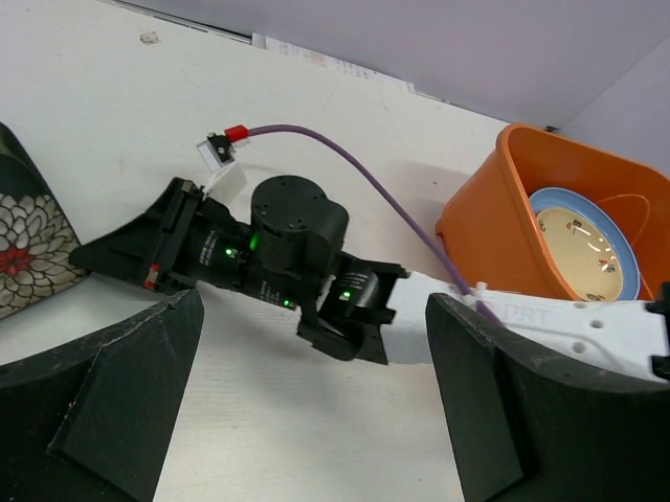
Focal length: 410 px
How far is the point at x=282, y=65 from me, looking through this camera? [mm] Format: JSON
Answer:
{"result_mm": 657}
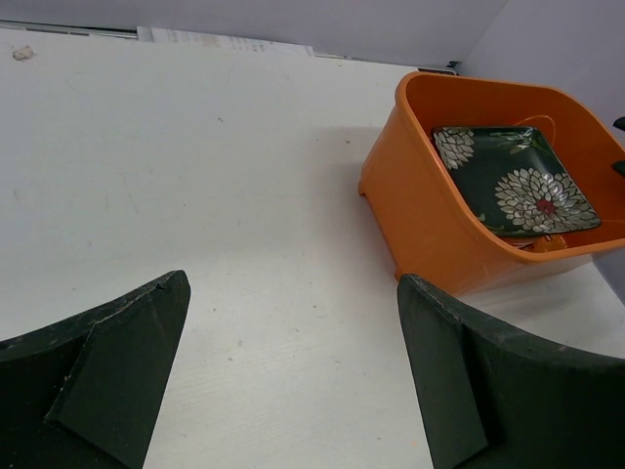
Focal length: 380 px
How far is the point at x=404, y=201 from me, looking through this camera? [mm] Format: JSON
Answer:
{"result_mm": 456}
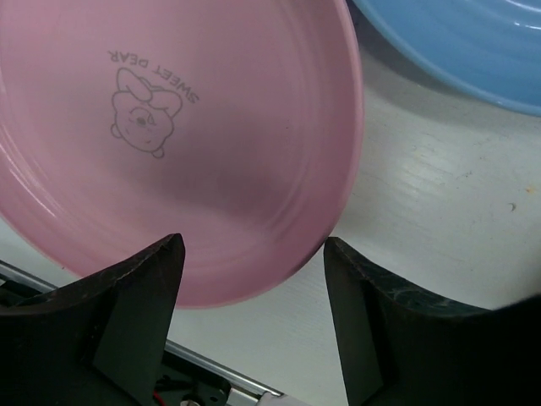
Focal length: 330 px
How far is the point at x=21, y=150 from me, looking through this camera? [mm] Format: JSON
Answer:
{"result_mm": 180}
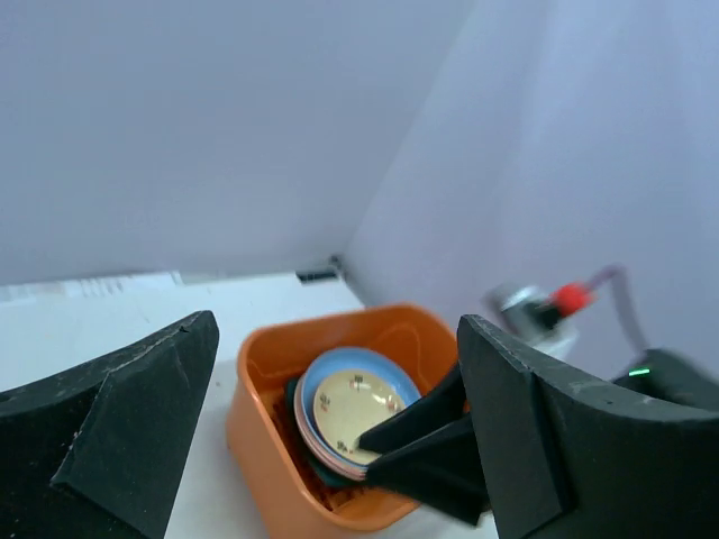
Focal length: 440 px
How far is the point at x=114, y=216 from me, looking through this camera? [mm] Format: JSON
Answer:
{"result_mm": 686}
